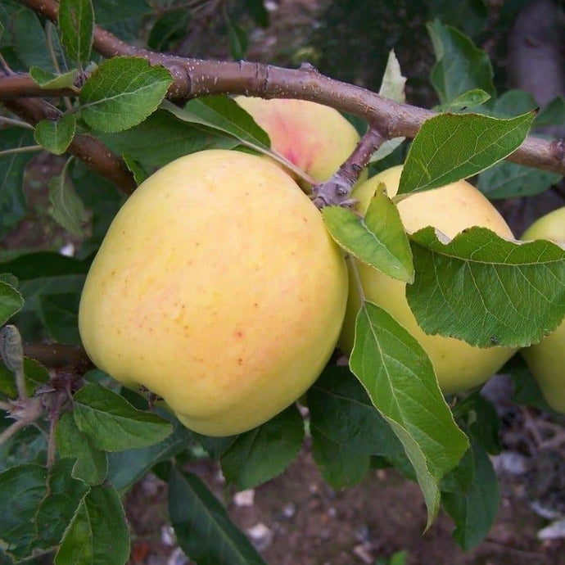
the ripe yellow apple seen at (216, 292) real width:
3.2 inches.
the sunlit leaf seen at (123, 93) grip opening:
0.8 inches.
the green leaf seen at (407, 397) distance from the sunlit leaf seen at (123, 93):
4.7 inches.
